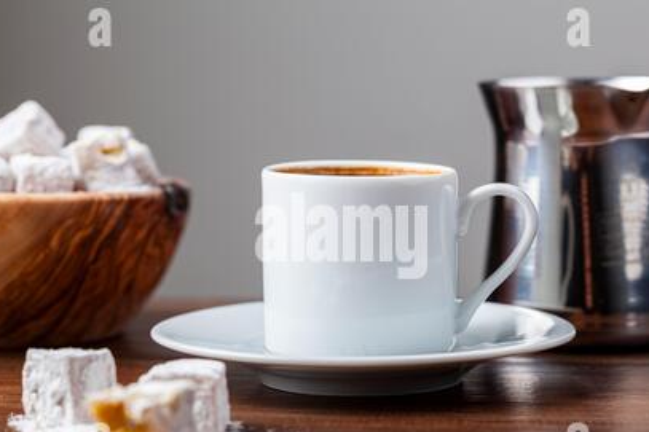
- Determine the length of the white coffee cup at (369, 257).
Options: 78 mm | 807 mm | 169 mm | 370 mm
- 78 mm
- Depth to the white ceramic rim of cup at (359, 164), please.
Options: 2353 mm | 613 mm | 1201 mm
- 613 mm
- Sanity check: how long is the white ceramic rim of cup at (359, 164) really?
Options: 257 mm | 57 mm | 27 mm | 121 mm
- 57 mm
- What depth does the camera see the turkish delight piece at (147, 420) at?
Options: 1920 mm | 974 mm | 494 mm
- 494 mm
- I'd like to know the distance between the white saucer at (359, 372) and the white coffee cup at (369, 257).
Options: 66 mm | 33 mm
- 33 mm
